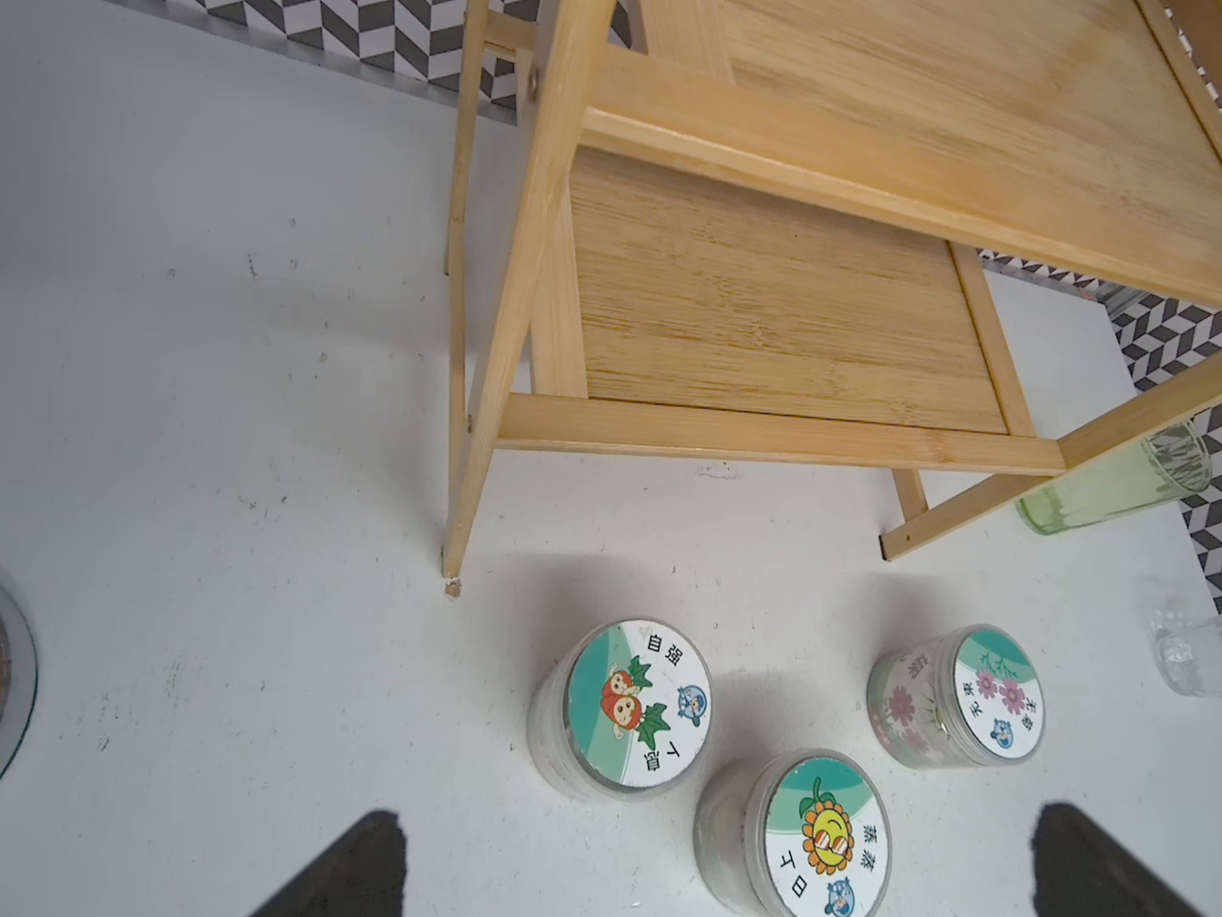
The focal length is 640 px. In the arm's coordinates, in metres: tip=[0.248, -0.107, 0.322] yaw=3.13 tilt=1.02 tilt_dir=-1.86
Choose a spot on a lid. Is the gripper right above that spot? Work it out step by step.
Lid: at (636, 676)
Spot straight below the gripper: (456, 825)
Error right in the image ≈ 0.067 m
Error up in the image ≈ 0.062 m
Image right, in the arm's axes = (cos(yaw), sin(yaw)) = (cos(3.13), sin(3.13)) = (-1.000, 0.012)
Image up, in the arm's axes = (-sin(yaw), cos(yaw)) = (-0.012, -1.000)
Move = error right × image right + error up × image up = 0.067 × (-1.000, 0.012) + 0.062 × (-0.012, -1.000) = (-0.068, -0.061) m
Goal = tip + move = (0.248, -0.107) + (-0.068, -0.061) = (0.180, -0.168) m
Length of the move = √((-0.068)² + (-0.061)²) = 0.091 m
Lined up (within 0.02 m)? 0.091 ≥ 0.02, so no
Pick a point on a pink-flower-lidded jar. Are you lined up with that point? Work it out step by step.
Pink-flower-lidded jar: at (953, 692)
Spot straight below the gripper: (456, 825)
Error right in the image ≈ 0.281 m
Error up in the image ≈ 0.071 m
Image right, in the arm's axes = (cos(yaw), sin(yaw)) = (cos(3.13), sin(3.13)) = (-1.000, 0.012)
Image up, in the arm's axes = (-sin(yaw), cos(yaw)) = (-0.012, -1.000)
Move = error right × image right + error up × image up = 0.281 × (-1.000, 0.012) + 0.071 × (-0.012, -1.000) = (-0.282, -0.068) m
Goal = tip + move = (0.248, -0.107) + (-0.282, -0.068) = (-0.034, -0.175) m
Length of the move = √((-0.282)² + (-0.068)²) = 0.290 m
Lined up (within 0.02 m)? 0.290 ≥ 0.02, so no
